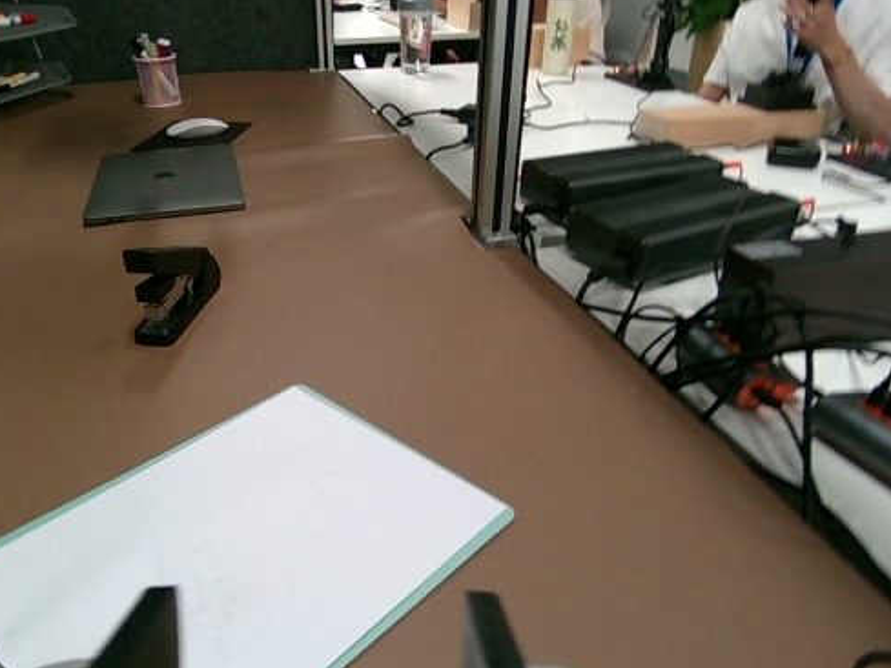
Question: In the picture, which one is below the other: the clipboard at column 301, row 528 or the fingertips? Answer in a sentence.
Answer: The fingertips appear below the clipboard at column 301, row 528 in the picture.

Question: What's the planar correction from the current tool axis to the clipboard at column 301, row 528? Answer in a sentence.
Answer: Move 3.2 cm left and 7.5 cm down.

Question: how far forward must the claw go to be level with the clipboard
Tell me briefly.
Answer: Estimated 27.6 cm.

